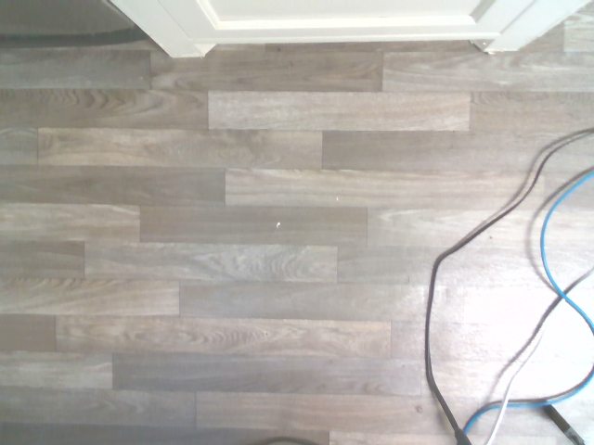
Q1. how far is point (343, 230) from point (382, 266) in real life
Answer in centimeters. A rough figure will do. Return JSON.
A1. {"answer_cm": 9}

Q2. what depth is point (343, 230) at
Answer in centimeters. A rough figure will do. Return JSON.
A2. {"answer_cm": 99}

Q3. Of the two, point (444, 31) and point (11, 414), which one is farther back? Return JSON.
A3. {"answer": "point (11, 414)"}

